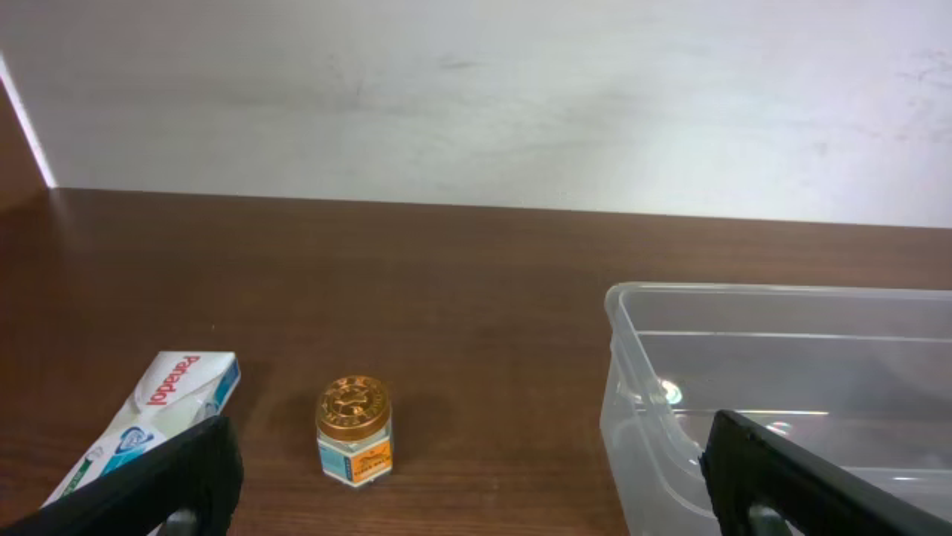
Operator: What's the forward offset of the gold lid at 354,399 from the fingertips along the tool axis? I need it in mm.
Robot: 133 mm
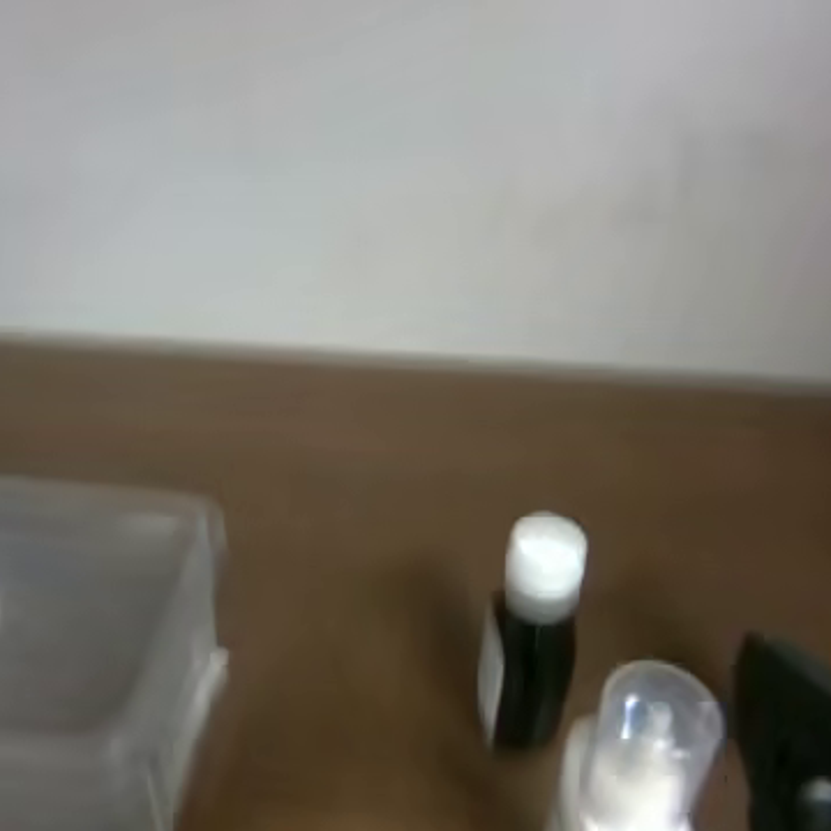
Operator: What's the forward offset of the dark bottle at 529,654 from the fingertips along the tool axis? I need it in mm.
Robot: 167 mm
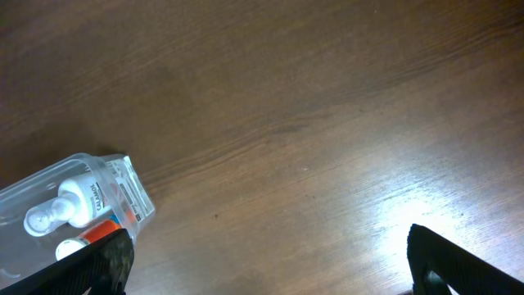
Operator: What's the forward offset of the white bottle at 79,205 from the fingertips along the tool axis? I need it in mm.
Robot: 179 mm
